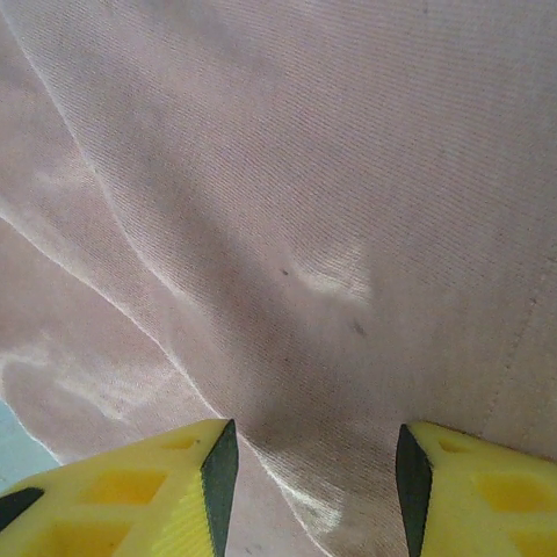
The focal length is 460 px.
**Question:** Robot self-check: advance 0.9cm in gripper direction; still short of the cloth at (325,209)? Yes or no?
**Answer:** Yes.

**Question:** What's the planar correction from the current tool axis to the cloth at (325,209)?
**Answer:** Right: 0.1cm / up: 4.2cm.

